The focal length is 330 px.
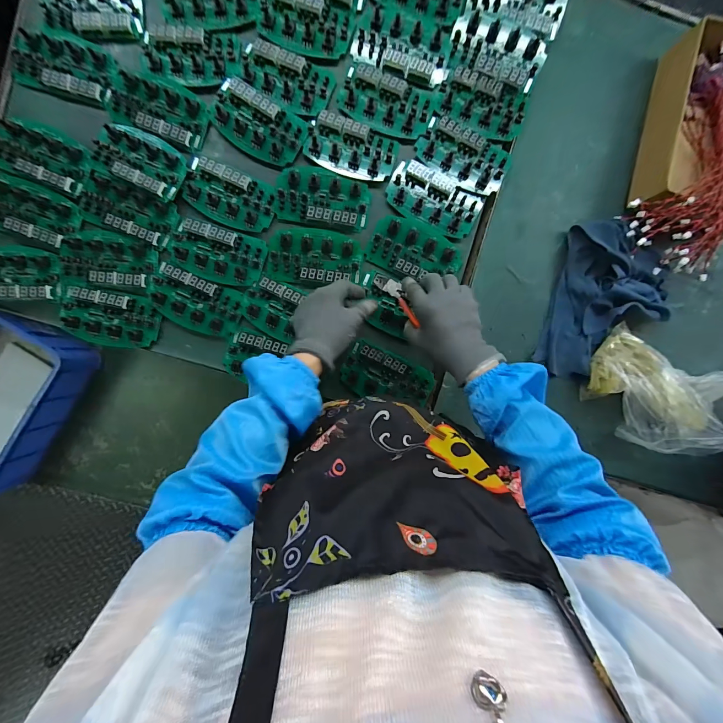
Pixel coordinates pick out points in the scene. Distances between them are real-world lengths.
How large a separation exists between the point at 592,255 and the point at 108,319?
771 mm

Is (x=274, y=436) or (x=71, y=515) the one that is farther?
(x=71, y=515)

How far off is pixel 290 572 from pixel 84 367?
55.76 inches

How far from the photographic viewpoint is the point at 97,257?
51.5 centimetres

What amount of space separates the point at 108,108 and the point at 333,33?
363mm

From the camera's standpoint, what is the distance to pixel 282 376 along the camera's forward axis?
14.46 inches

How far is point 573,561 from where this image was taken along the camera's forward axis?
0.925 ft

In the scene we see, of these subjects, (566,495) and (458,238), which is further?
(458,238)

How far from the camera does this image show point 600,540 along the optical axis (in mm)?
297

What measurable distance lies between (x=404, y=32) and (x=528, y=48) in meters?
0.187

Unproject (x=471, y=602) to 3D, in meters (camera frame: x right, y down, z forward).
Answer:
(0.057, 0.125, 0.172)

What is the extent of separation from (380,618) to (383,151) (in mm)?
573

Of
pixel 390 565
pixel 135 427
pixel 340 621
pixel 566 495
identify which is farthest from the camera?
pixel 135 427

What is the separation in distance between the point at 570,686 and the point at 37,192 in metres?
0.804

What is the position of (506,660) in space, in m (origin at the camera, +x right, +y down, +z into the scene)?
(0.066, 0.137, 0.152)

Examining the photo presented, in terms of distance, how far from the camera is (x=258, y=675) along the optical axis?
0.496 feet

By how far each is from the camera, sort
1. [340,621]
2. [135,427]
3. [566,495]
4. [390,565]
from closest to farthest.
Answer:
1. [340,621]
2. [390,565]
3. [566,495]
4. [135,427]

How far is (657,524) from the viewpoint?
77.9cm

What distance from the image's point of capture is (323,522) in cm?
21.2

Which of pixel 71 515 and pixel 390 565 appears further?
pixel 71 515

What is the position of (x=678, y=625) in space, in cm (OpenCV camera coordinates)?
(21.6, 18.0, 22.6)

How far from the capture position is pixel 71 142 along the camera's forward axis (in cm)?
50.8

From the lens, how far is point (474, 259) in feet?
1.801
